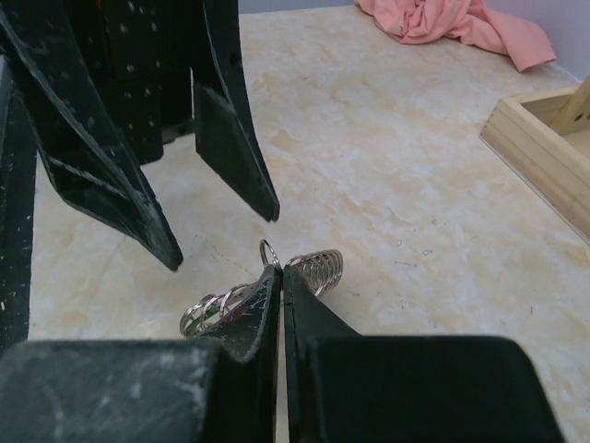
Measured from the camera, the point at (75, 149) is 17cm away.
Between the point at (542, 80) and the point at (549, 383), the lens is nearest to the point at (549, 383).
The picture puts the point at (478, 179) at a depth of 38cm.
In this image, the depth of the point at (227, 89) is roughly 17cm.
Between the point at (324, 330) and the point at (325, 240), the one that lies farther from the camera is the point at (325, 240).
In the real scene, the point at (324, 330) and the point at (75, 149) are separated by 15cm, point to point.
